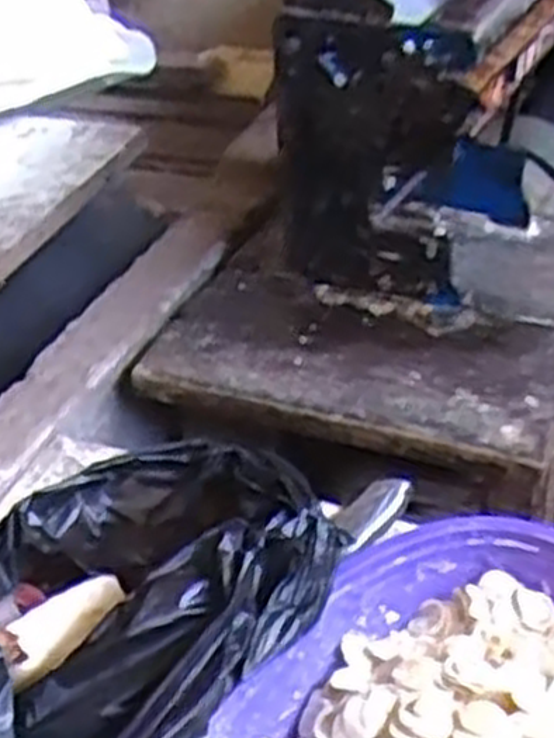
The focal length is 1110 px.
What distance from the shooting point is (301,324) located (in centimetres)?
100.3

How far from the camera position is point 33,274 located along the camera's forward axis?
128.3cm

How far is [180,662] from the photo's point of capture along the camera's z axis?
0.578 meters

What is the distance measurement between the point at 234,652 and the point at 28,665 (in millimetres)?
134

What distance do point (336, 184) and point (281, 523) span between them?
1.274 ft

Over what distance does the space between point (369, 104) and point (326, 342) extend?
206 mm

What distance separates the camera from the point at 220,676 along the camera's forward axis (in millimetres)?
577

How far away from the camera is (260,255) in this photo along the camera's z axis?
3.571 feet

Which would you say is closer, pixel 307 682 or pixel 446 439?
pixel 307 682

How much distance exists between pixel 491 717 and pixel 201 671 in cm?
15.8

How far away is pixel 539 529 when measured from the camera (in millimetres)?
688

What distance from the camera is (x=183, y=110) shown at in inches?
69.28

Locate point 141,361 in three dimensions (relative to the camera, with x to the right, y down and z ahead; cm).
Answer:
(-12.0, -0.5, 98.0)

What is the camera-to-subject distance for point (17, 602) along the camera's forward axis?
728 millimetres

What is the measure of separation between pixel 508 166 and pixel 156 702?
62.9 centimetres

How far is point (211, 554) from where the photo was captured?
616 mm

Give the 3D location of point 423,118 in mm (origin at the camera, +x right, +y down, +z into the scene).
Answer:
(105, -180, 855)

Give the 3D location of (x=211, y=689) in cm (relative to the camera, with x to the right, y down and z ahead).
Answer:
(-3.4, 17.0, 57.2)

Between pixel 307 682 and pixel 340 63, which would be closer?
pixel 307 682

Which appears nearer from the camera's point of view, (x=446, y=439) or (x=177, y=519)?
(x=177, y=519)

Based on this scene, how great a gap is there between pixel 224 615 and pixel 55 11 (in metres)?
1.035
